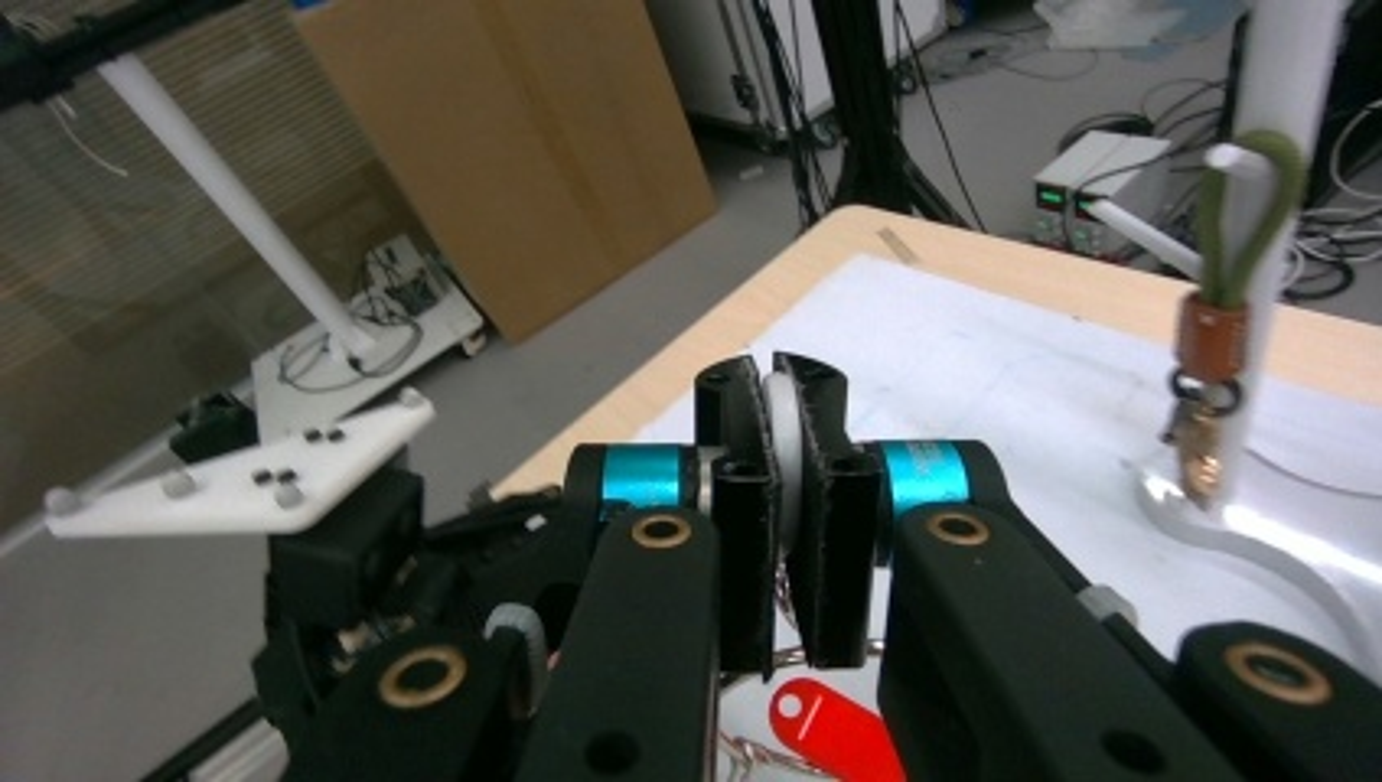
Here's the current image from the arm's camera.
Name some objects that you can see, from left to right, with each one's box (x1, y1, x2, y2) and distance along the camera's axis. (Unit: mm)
1. white metal stand: [98, 55, 482, 443]; 1910 mm
2. brown cardboard sheet: [297, 0, 714, 339]; 1725 mm
3. white paper sheet: [743, 257, 1382, 665]; 412 mm
4. red key tag: [769, 678, 906, 782]; 329 mm
5. white power supply box: [1030, 130, 1170, 261]; 1343 mm
6. white metal stand: [1134, 0, 1382, 678]; 303 mm

